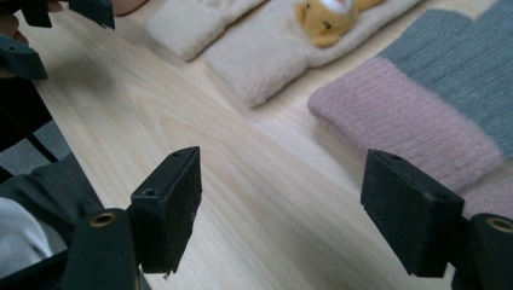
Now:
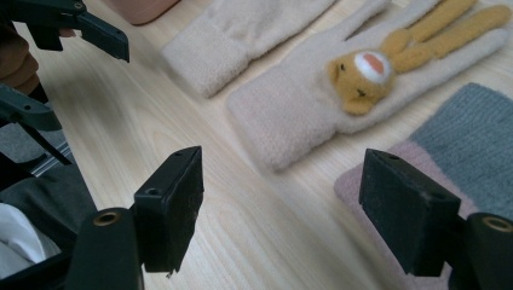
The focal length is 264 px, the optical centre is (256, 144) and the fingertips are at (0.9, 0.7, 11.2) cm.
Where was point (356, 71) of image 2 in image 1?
[320, 5]
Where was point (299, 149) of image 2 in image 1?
[274, 81]
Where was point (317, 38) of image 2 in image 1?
out of view
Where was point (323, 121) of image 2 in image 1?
[294, 54]
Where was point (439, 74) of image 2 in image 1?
[399, 4]
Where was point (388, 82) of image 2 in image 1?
[351, 13]
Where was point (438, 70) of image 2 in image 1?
[397, 2]
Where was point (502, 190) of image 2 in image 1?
[463, 84]
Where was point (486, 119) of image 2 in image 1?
[445, 32]
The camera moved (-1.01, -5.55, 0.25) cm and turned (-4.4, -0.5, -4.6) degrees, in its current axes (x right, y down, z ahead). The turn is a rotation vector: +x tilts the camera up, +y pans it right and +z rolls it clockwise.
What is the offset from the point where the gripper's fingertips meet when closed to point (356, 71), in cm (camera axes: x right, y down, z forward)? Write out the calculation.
In image 1: (320, 5)
Lens distortion: small
Without the rotation = (320, 5) rotated by (4.4, 0.5, 4.6) degrees = (338, -16)
Parallax in y = -16 - 71 = -87 px
Pixels from centre = -16 - 144 = -160 px
Depth = (focal length * move down - pixels from centre * move ahead) / parallax = (264 * (-5.55) - (-160) * 0.25) / (-87) = (-1465.2 - (-40)) / (-87) = -1425.2 / (-87) = 16.4 cm
Right of the camera = (x - centre x) * depth / focal length = (356 - 256) * 16.4 / 264 = 6.2 cm
Down from the camera = (y - centre y) * depth / focal length = (71 - 144) * 16.4 / 264 = -4.5 cm
Offset = (right, down, depth) - fingertips = (6.2, -4.5, 16.4) - (0.9, 0.7, 11.2) = (5.3, -5.2, 5.2) cm
Would the fingertips close on that exact spot? no
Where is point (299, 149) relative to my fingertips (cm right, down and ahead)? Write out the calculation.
In image 1: (274, 81)
Lens distortion: small
Without the rotation = (274, 81) rotated by (4.4, 0.5, 4.6) degrees = (283, 61)
Parallax in y = 61 - 149 = -88 px
Pixels from centre = 61 - 144 = -83 px
Depth = (focal length * move down - pixels from centre * move ahead) / parallax = (264 * (-5.55) - (-83) * 0.25) / (-88) = (-1465.2 - (-20.75)) / (-88) = -1444.45 / (-88) = 16.4 cm
Right of the camera = (x - centre x) * depth / focal length = (299 - 256) * 16.4 / 264 = 2.7 cm
Down from the camera = (y - centre y) * depth / focal length = (149 - 144) * 16.4 / 264 = 0.3 cm
Offset = (right, down, depth) - fingertips = (2.7, 0.3, 16.4) - (0.9, 0.7, 11.2) = (1.8, -0.4, 5.2) cm
Would the fingertips close on that exact spot? no
